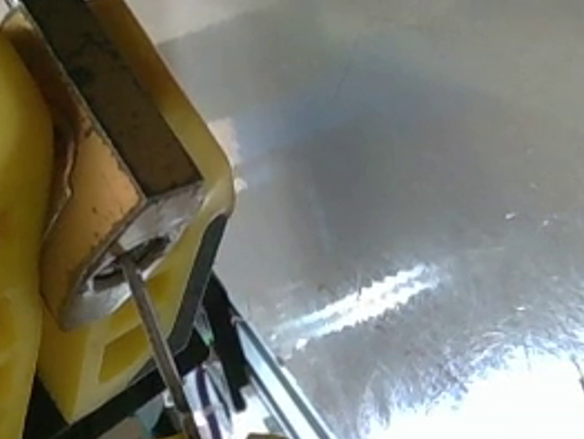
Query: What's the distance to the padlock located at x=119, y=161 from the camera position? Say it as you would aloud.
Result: eighty-one millimetres
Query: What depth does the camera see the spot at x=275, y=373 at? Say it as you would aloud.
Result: three hundred forty-two millimetres
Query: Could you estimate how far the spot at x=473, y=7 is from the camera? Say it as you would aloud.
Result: one hundred eleven millimetres
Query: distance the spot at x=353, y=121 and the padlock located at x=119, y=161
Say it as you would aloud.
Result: eighty-nine millimetres
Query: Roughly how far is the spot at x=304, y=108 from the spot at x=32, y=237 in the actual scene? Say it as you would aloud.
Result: one hundred twelve millimetres
